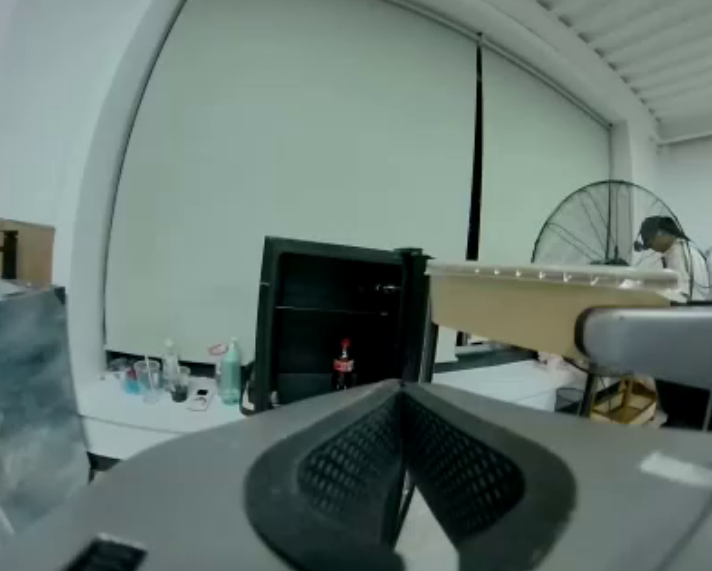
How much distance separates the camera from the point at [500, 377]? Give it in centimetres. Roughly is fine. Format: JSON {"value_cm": 155}
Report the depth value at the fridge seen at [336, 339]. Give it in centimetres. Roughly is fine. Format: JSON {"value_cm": 92}
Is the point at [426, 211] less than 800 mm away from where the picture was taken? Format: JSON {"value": false}
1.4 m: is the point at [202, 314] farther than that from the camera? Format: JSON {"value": false}
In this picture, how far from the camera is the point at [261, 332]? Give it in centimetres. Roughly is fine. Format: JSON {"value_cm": 64}
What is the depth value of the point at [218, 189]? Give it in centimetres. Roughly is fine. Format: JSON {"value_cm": 107}
